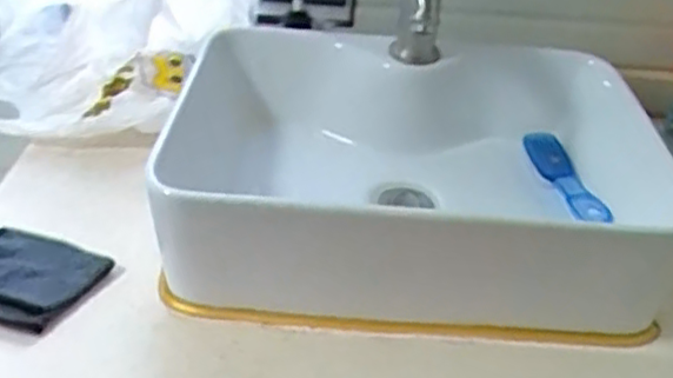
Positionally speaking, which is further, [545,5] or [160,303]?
[545,5]

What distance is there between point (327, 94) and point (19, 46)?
14.39 inches

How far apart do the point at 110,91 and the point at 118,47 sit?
0.079 metres

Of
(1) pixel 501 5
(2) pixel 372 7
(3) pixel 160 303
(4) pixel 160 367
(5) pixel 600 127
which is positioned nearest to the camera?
(4) pixel 160 367

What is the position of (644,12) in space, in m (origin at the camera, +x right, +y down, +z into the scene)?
(0.501, -0.287, 1.243)

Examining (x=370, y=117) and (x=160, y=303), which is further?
(x=370, y=117)

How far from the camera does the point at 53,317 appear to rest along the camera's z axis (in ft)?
2.122

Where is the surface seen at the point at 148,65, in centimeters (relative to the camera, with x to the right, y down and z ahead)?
(-21.6, -14.2, 88.7)

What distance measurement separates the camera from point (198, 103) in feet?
2.499

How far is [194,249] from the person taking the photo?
666 mm

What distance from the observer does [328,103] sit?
887 mm

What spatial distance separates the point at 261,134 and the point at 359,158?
0.439ft

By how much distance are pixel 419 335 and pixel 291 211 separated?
6.55 inches

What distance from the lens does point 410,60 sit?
89.9cm

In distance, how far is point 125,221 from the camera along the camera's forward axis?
0.801 m

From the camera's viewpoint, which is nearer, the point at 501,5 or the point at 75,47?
the point at 75,47

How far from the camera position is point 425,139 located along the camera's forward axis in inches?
36.71

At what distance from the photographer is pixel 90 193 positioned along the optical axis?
0.792 metres

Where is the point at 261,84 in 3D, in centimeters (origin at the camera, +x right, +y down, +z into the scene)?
(-8.0, -11.2, 82.1)

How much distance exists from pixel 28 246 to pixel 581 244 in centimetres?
49.1

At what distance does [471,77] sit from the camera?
0.925 metres

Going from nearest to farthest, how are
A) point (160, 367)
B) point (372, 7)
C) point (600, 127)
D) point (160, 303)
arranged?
point (160, 367) < point (160, 303) < point (600, 127) < point (372, 7)

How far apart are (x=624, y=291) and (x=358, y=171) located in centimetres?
37.0
